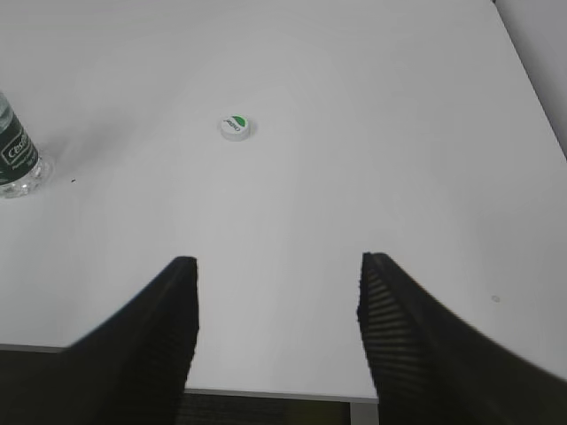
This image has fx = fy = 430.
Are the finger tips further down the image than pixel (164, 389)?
No.
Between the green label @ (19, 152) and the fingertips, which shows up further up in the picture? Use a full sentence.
The green label @ (19, 152) is further up in the picture.
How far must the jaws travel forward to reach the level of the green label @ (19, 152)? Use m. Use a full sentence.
Projected onto the approach axis, the distance from the fingertips to the green label @ (19, 152) comes to 0.275 metres.
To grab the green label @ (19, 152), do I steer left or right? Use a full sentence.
In this image, the green label @ (19, 152) sits on the gripper's left.
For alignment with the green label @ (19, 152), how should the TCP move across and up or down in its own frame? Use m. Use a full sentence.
The alignment correction needed for the green label @ (19, 152) in the end effector's frame is 0.227 metres left and 0.052 metres down.
